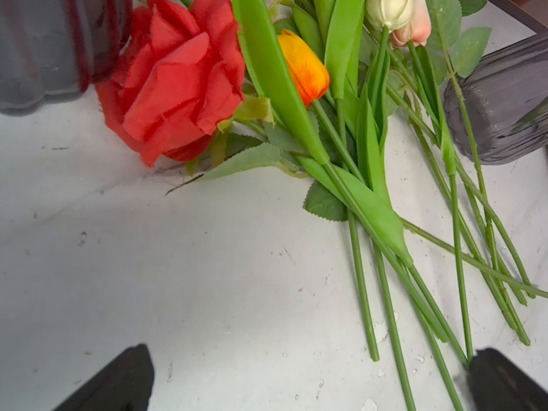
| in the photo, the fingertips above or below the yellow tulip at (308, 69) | below |
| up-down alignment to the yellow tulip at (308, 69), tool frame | 2 inches up |
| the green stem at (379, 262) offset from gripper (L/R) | 2 inches right |
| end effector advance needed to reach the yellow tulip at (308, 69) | 5 inches |
